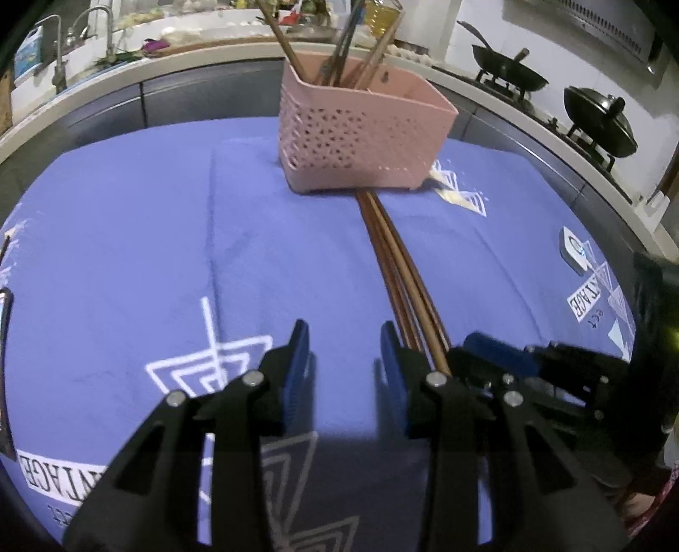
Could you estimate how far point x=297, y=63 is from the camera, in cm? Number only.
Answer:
16.8
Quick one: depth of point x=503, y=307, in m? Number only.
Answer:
0.206
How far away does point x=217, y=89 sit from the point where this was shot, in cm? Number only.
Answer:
46.3
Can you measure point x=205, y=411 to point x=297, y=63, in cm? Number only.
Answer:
24.1
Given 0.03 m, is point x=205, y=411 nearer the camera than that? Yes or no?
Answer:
no
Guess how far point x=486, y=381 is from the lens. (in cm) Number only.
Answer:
12.2
